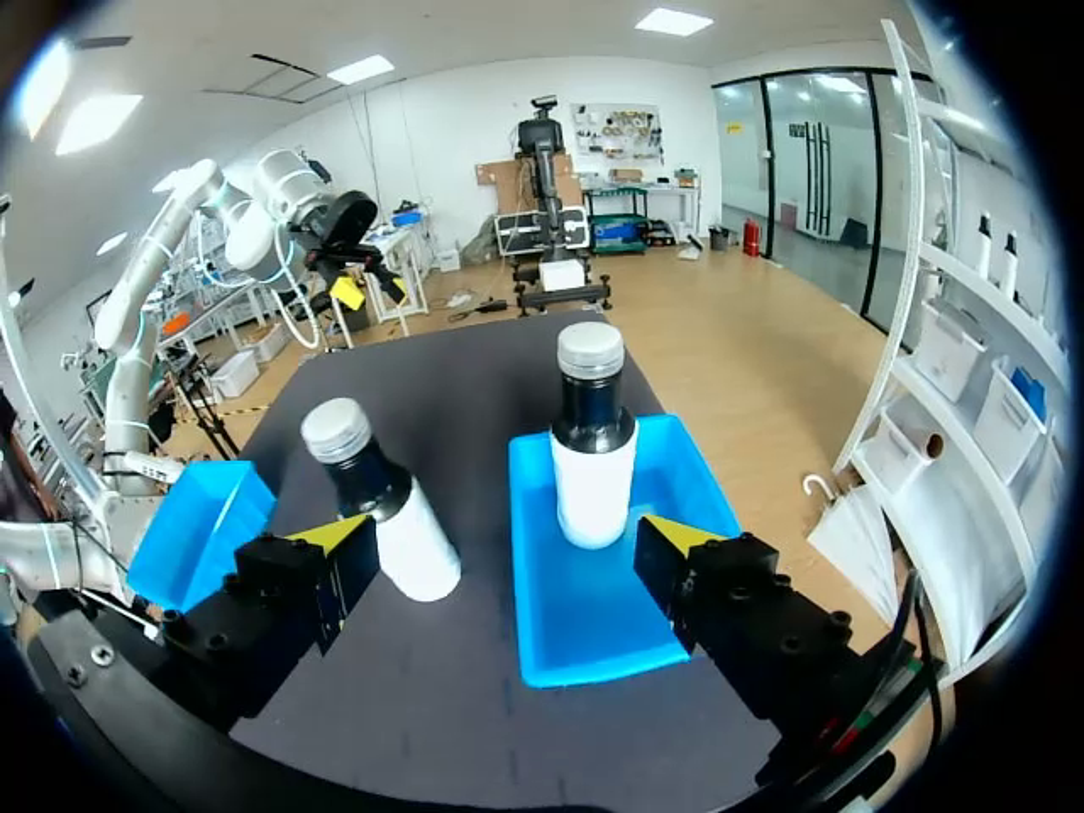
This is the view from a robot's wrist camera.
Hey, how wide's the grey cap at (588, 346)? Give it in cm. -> About 3.9 centimeters
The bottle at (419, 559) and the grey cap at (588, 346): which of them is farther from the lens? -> The bottle
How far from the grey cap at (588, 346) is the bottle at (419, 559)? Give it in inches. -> About 7.7 inches
